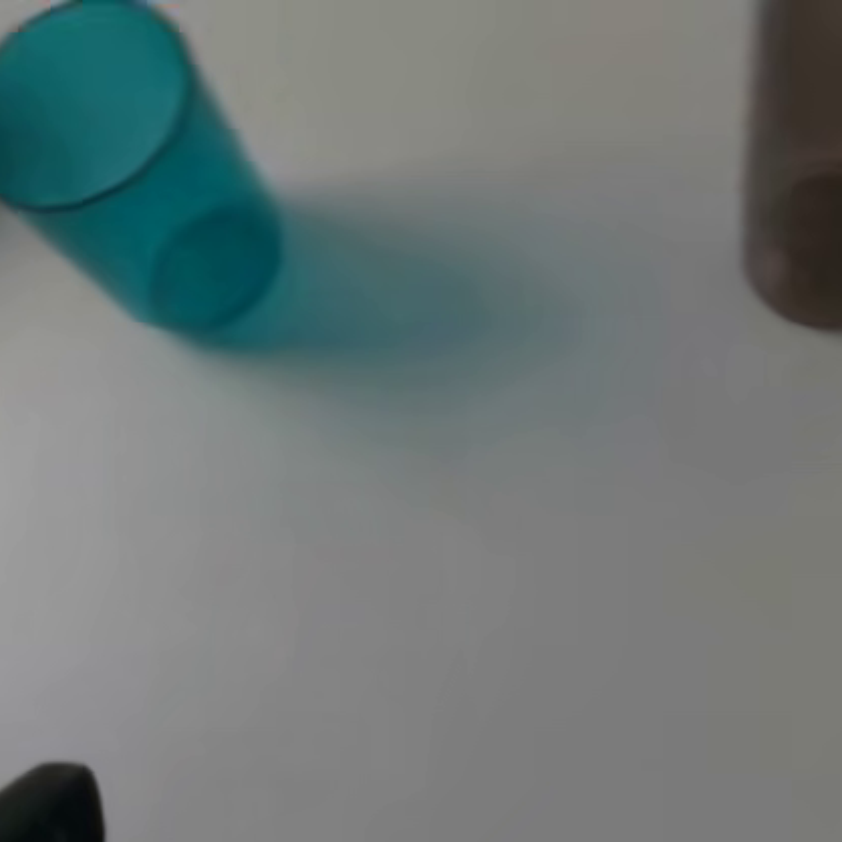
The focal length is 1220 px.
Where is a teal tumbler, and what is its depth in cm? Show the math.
Pixel: (93, 129)
Edges: (2, 44), (276, 272)
Span in the image = √((276 - 2)² + (272 - 44)²) = 356 px
Physical span ≈ 10.8 cm
Distance = focal length × physical span / span in the image = 1220 × 10.8 / 356 = 37.0 cm
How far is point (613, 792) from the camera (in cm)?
36.6
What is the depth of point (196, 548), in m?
0.411
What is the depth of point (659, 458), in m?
0.393
